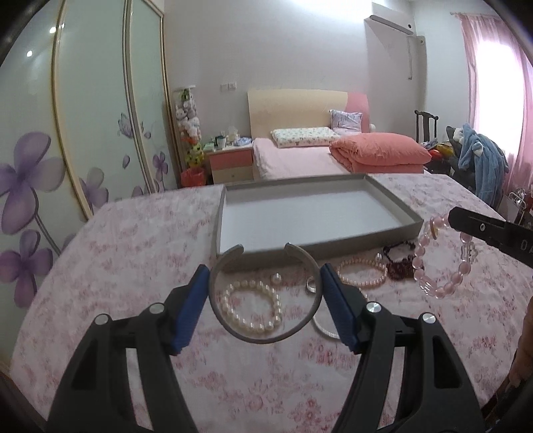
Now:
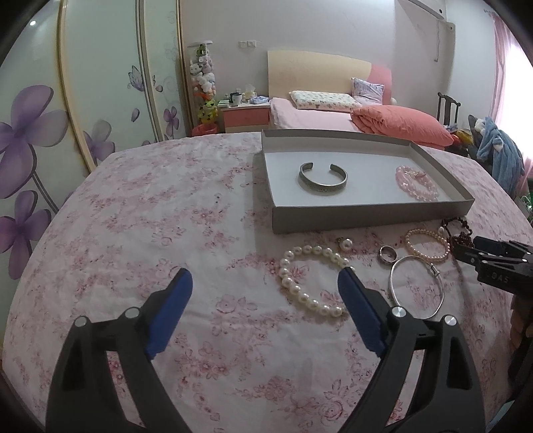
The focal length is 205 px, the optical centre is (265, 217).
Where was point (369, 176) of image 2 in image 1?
[315, 216]
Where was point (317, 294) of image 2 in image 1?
[249, 316]
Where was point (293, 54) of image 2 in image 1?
[272, 93]
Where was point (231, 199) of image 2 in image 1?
[195, 247]
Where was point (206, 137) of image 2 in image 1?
[183, 191]
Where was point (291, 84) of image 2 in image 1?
[272, 123]
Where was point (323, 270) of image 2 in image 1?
[256, 299]
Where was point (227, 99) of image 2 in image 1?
[212, 142]
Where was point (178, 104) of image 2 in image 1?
[166, 149]
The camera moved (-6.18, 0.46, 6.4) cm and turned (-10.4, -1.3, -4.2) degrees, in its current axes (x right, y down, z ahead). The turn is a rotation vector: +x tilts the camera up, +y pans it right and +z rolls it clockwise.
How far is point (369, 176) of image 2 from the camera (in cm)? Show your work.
In image 1: (315, 216)
Lens distortion: too large to triangulate
Depth ≈ 28.1 cm
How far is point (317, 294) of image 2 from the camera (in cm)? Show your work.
In image 1: (249, 316)
Lens distortion: too large to triangulate
Depth ≈ 15.4 cm
